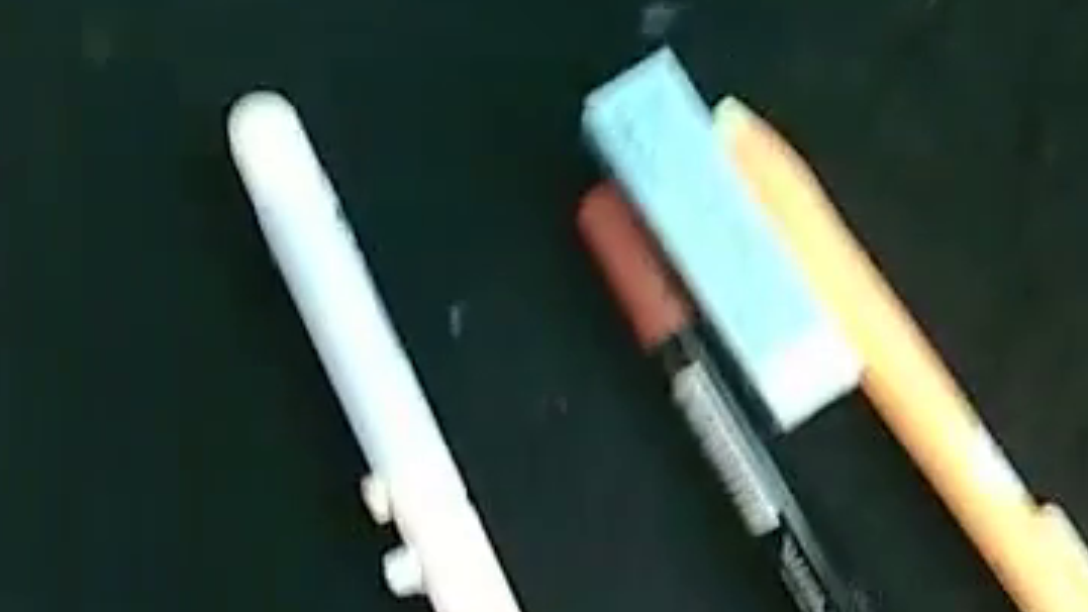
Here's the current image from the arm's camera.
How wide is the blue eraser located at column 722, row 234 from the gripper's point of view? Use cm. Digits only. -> 1.8
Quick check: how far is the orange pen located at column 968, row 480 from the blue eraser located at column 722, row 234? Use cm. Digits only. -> 6.3
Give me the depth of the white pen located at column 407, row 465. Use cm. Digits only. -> 23.7
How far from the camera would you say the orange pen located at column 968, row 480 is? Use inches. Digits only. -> 9.7
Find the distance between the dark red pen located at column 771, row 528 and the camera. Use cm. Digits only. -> 24.8
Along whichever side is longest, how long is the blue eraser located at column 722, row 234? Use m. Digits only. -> 0.068
